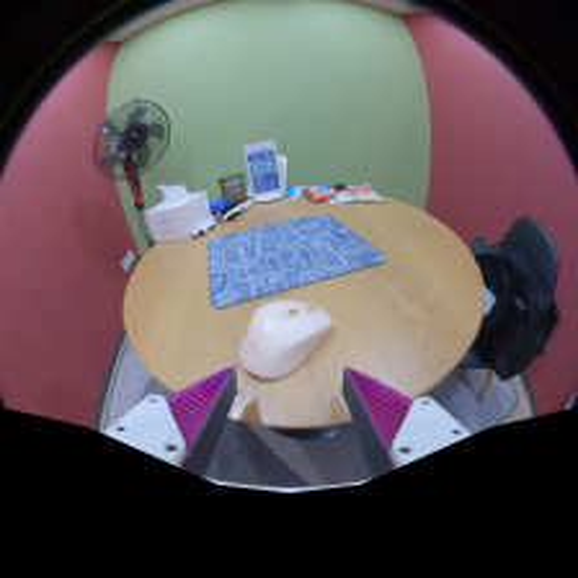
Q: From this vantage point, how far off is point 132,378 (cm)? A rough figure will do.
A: 97 centimetres
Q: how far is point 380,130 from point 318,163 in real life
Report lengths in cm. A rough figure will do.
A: 54 centimetres
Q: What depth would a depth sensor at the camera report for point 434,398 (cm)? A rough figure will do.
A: 82 centimetres
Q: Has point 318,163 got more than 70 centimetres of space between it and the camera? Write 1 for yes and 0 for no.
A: 1
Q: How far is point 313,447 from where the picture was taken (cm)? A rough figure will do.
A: 73 centimetres
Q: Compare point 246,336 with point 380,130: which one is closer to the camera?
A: Point 246,336
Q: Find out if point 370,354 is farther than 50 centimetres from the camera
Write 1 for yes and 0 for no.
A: 0
